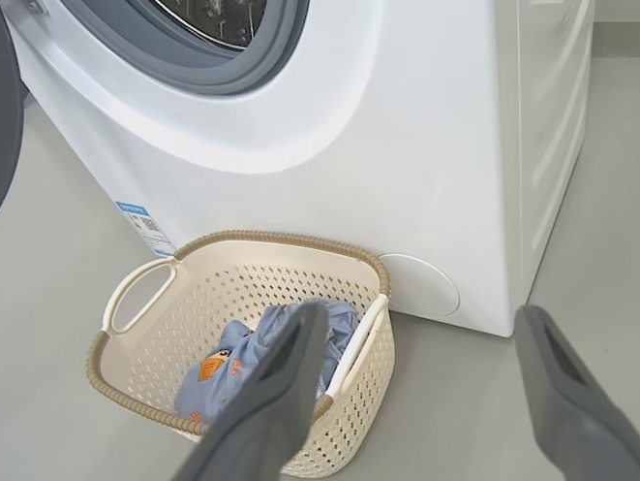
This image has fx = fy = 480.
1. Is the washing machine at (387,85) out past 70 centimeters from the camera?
no
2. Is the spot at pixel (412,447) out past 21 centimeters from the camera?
yes
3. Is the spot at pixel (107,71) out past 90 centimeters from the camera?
no
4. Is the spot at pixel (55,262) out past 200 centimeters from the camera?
no
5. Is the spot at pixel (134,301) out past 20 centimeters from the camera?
yes
